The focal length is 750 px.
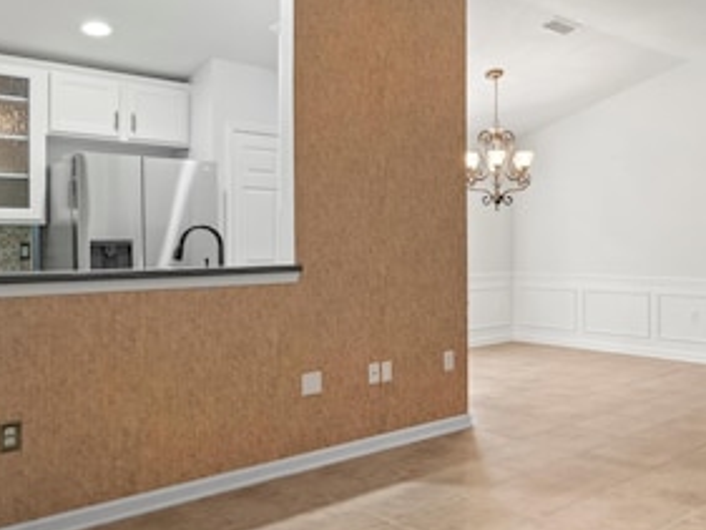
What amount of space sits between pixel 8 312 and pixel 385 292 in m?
1.81

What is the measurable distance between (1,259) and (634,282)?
5.53 m

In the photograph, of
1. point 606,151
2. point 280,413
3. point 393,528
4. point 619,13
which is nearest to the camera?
point 393,528

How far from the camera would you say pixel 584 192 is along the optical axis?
7.96 m

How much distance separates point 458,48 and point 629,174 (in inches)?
145

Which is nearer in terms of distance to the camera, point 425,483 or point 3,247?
point 425,483

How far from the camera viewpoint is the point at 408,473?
383 centimetres

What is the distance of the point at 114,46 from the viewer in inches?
216

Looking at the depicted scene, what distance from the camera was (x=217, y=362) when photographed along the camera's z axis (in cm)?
378

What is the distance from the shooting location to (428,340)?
448 centimetres

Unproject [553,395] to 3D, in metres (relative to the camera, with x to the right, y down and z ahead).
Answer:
(1.55, 1.00, 5.57)

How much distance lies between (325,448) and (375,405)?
14.6 inches

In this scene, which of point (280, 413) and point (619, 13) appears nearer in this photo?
point (280, 413)

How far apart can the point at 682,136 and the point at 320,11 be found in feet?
14.5

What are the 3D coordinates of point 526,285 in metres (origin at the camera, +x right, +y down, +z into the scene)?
(2.10, 0.24, 8.78)

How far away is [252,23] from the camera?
17.1 feet

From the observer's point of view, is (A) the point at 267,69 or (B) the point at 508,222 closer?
(A) the point at 267,69

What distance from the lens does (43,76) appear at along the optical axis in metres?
5.55

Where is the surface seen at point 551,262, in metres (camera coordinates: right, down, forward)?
(2.31, -0.03, 8.41)

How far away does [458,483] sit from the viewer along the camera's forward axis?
362cm

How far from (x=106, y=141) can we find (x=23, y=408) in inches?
117

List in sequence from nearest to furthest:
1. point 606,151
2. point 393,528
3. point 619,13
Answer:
1. point 393,528
2. point 619,13
3. point 606,151

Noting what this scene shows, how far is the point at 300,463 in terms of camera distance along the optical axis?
400 cm
